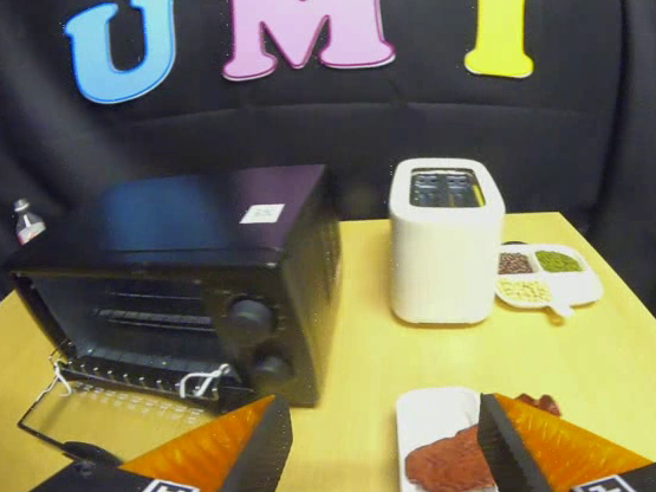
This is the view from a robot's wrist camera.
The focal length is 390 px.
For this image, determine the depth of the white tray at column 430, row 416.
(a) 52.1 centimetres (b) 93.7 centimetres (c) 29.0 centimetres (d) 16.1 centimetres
c

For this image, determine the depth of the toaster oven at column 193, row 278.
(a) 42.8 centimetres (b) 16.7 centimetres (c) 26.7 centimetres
c

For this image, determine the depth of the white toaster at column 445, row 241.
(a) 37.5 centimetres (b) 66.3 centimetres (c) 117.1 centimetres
a

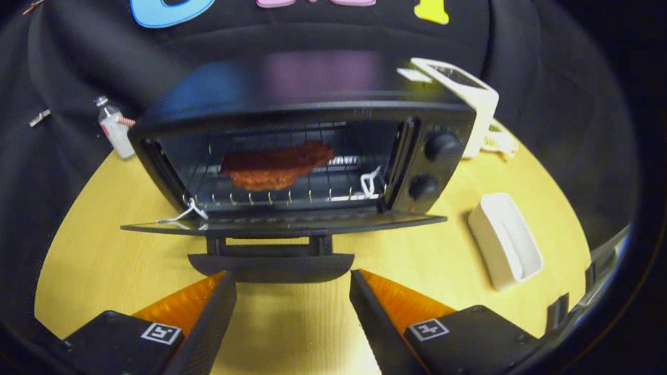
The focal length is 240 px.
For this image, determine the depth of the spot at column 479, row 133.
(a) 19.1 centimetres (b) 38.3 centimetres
b

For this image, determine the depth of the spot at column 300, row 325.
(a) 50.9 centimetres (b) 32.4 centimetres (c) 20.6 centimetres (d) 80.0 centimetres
c

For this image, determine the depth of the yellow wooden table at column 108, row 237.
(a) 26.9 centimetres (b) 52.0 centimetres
a

